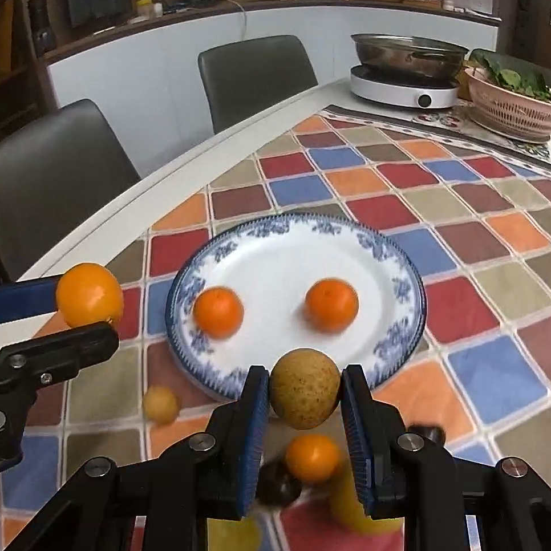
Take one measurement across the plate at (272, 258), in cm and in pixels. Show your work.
True size ~ 21.7 cm
Edge pixels: (165, 313), (425, 294)
Size in pixels = sqrt((425 - 165)**2 + (313 - 294)**2) = 261 px
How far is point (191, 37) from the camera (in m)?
0.91
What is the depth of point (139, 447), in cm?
20.8
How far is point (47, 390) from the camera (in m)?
0.23
